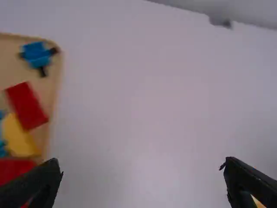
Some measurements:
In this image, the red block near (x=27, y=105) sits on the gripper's left.
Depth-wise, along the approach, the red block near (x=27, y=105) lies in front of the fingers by 14.5 centimeters.
